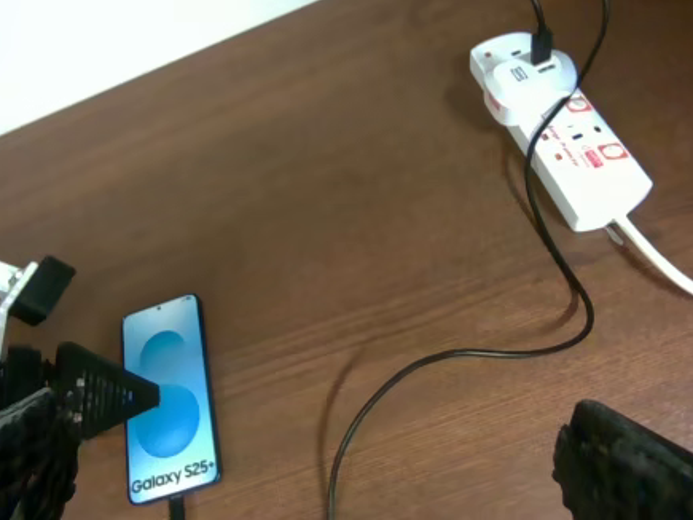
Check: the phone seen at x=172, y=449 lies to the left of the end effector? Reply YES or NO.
YES.
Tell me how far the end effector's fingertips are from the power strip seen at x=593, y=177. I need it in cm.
38.1 centimeters.
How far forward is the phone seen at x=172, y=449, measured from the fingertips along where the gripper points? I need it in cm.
21.6 centimeters.
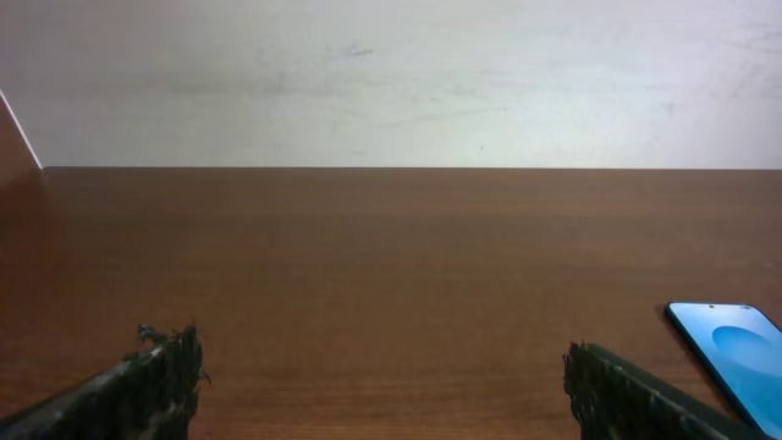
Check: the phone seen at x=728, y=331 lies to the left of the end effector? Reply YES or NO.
NO.
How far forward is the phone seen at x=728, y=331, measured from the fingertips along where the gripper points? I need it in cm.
17.6 centimeters.
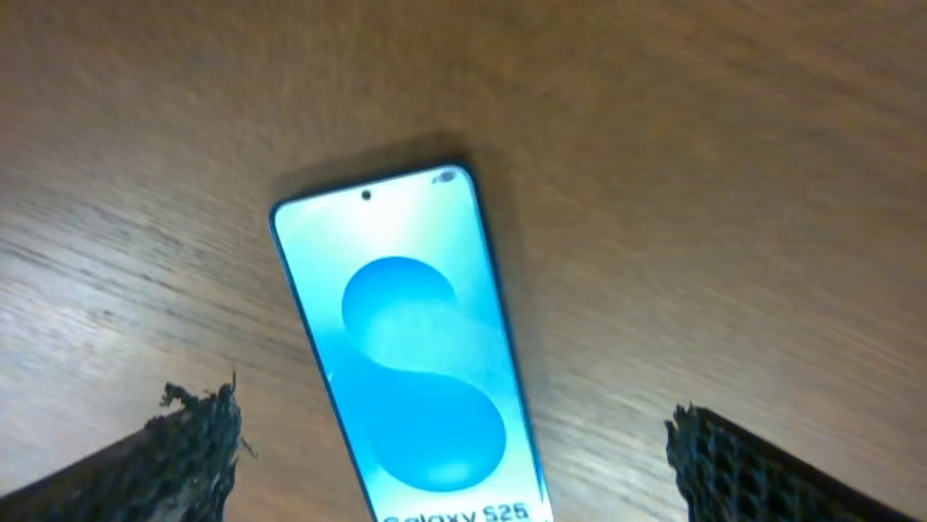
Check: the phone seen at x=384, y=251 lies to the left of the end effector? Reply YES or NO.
YES.
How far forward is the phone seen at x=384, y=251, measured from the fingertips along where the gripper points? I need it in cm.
8.6 centimeters.
